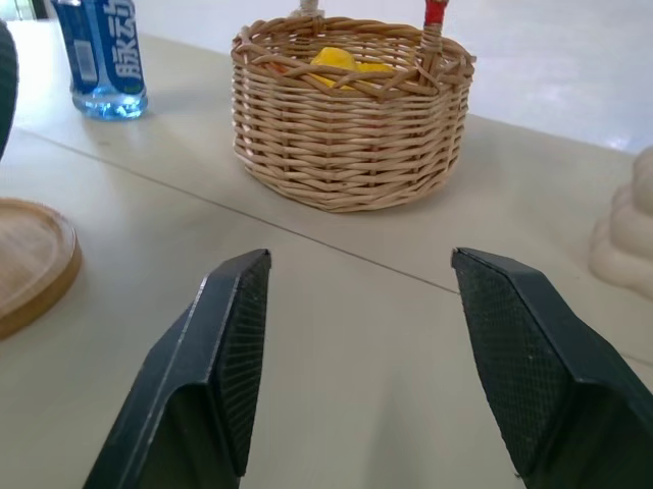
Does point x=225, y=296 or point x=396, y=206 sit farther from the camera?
point x=396, y=206
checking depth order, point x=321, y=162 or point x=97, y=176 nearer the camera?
point x=321, y=162
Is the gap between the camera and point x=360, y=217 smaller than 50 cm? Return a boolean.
true
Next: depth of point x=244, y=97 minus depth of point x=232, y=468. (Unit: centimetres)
23.5 cm
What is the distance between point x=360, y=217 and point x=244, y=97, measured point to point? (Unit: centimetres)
12.6 cm
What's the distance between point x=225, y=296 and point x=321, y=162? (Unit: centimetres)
22.3 cm
